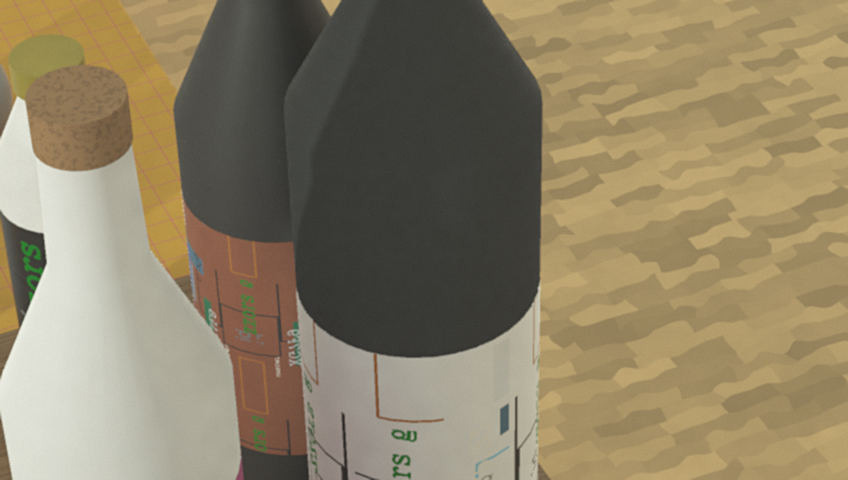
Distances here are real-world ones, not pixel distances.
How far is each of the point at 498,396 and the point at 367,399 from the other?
47mm

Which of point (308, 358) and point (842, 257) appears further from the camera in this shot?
point (842, 257)

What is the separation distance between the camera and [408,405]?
83.8cm

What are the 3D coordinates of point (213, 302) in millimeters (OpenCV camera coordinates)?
(-81, 24, 915)

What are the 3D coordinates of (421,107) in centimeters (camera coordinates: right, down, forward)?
(-0.1, -4.3, 77.0)

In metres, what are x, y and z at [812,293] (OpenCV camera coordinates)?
(0.328, 0.045, 2.007)

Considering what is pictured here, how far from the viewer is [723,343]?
6.431ft

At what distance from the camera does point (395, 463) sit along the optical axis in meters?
0.86

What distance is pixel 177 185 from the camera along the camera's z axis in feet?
3.79

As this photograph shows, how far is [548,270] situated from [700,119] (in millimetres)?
260

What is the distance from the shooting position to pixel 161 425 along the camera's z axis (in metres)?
0.74

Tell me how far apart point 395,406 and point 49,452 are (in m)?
0.14

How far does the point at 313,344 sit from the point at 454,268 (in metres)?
0.07

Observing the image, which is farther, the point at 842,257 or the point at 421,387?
the point at 842,257

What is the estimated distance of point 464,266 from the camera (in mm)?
802

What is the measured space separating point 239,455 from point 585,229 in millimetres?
1306

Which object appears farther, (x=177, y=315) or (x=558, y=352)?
(x=558, y=352)

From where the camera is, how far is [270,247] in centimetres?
88.3

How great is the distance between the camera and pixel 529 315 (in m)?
0.84

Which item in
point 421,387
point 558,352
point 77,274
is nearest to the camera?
point 77,274

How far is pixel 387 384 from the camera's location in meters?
0.83

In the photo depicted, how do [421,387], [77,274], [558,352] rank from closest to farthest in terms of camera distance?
[77,274] < [421,387] < [558,352]

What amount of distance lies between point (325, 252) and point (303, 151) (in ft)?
0.13
